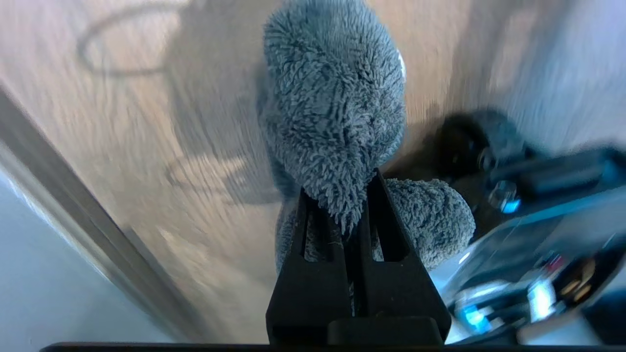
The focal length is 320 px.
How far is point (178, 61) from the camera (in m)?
0.389
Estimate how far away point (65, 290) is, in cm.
40.8
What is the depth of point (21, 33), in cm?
33.5
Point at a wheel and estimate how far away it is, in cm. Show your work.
Pixel: (468, 152)
Edge pixels: (438, 150), (516, 131)
Size in pixels = √((516 − 438)² + (150 − 131)²) = 80 px
Physical size ≈ 12.0 cm
Distance from the camera = focal length × physical size / size in pixels = 320 × 12.0 / 80 = 48.0 cm
